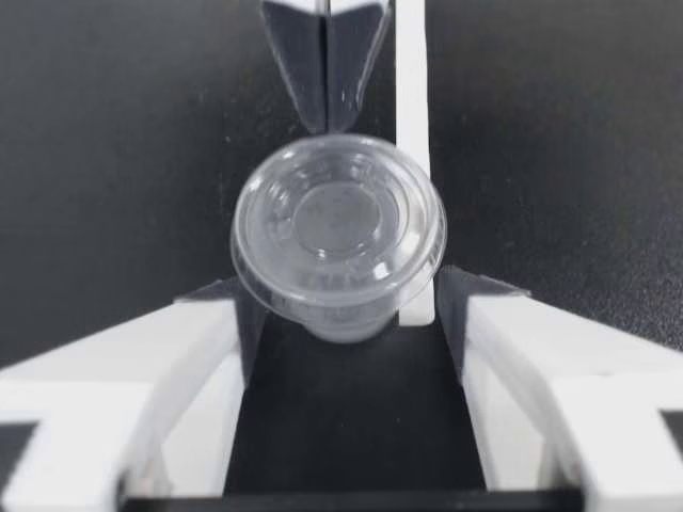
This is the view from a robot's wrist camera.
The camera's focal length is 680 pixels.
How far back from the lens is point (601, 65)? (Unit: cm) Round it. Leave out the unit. 19
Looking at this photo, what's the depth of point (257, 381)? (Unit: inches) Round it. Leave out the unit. 6
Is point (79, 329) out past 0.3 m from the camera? No
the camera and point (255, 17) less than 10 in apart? Yes
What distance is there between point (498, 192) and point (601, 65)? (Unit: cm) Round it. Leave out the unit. 5
